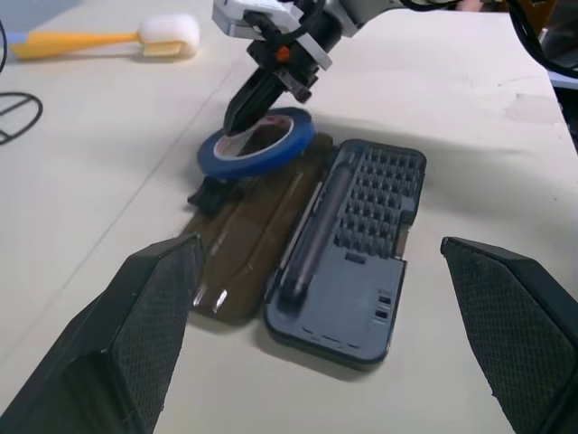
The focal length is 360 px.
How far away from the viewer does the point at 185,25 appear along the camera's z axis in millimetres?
509

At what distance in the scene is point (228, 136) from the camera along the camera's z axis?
346mm

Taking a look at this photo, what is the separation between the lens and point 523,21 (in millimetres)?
282

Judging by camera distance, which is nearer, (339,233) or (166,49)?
(339,233)

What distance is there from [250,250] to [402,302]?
0.378ft

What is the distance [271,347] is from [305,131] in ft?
0.621

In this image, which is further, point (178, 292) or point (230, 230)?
point (230, 230)

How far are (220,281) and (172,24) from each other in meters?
0.417

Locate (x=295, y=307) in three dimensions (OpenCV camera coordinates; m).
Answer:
(0.004, 0.058, 0.232)

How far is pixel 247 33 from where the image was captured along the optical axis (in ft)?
0.943

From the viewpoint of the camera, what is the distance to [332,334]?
0.220 meters

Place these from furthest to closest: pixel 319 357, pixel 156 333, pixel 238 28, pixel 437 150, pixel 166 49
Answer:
pixel 166 49, pixel 437 150, pixel 238 28, pixel 319 357, pixel 156 333

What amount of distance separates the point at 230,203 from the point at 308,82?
12.6cm

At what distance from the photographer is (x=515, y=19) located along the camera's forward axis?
0.286 metres

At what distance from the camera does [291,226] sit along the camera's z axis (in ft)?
0.944

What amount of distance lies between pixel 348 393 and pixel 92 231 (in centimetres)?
24.5

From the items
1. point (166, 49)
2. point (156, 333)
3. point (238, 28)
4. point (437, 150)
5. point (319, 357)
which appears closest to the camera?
point (156, 333)

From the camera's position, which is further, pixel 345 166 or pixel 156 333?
pixel 345 166

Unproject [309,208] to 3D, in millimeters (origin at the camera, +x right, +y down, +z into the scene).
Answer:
(17, -8, 297)

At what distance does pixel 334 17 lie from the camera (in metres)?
0.302

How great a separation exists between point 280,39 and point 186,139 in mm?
157

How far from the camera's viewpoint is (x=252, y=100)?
0.322 m

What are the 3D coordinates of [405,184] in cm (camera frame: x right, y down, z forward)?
(9.8, -2.8, 30.4)
